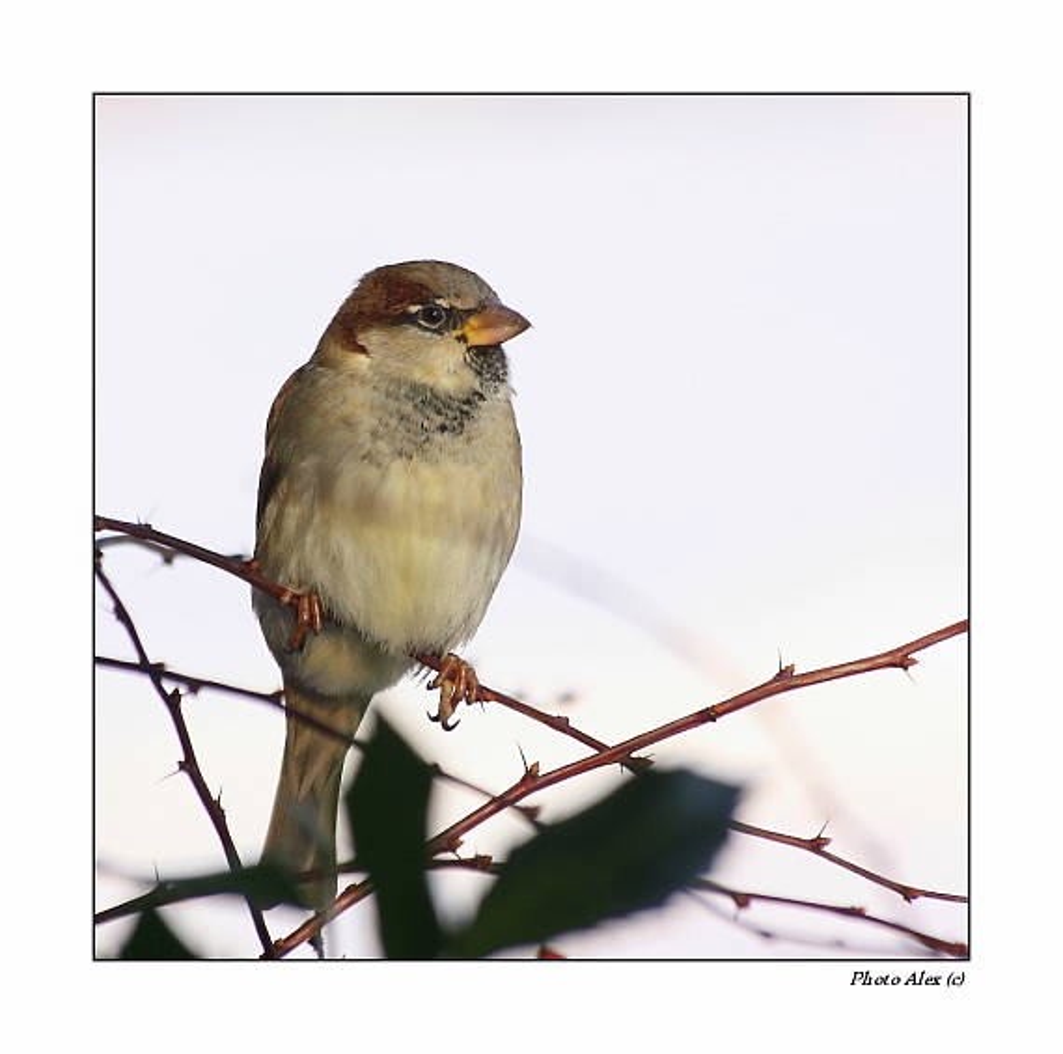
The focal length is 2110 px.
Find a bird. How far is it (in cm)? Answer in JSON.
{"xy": [383, 523], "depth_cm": 43.5}
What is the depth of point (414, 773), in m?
0.267
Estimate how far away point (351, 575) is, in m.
0.440
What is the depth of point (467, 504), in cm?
43.8
